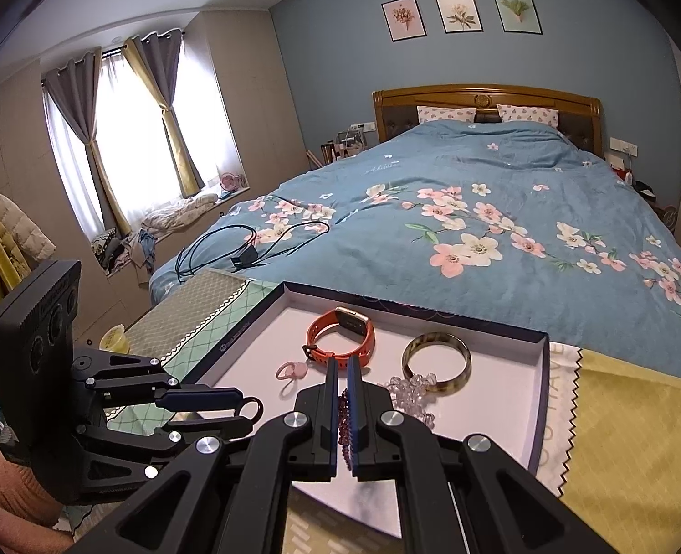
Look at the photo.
point (275, 510) camera distance (cm): 4.3
point (120, 320) z distance from camera (cm): 159.3
point (279, 310) camera distance (cm): 34.0
point (568, 215) or point (272, 285) in front: point (272, 285)
